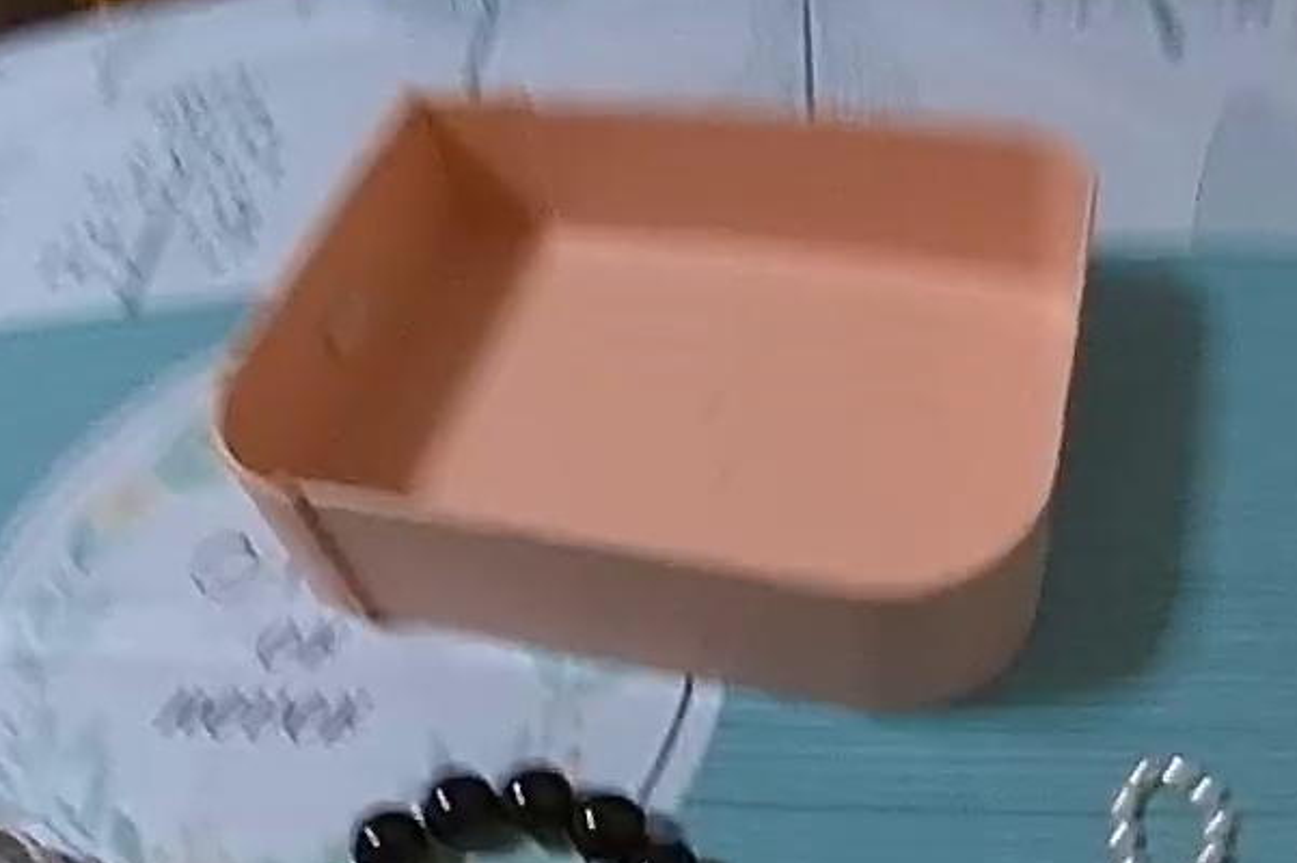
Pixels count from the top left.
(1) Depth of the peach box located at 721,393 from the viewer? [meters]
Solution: 0.312 m
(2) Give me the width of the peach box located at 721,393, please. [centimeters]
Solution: 18.8 cm
